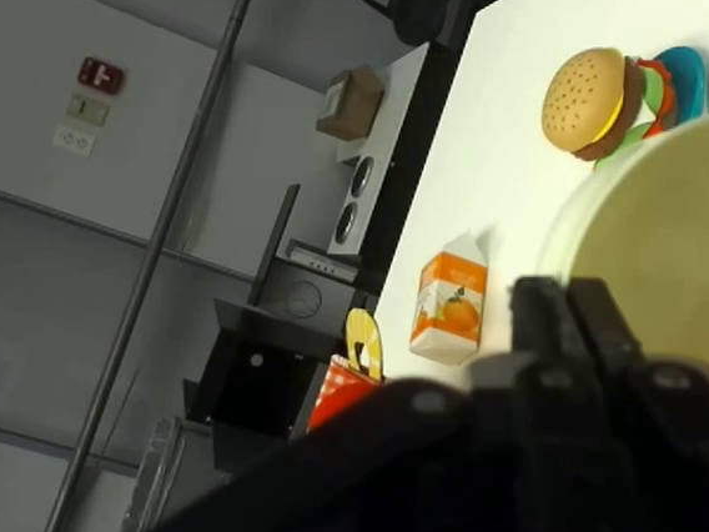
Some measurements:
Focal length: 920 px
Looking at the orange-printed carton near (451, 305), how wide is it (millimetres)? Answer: 52 mm
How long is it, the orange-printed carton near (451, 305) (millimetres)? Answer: 98 mm
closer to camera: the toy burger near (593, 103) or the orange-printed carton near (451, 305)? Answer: the toy burger
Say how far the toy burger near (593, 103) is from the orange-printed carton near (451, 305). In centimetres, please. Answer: 22 cm
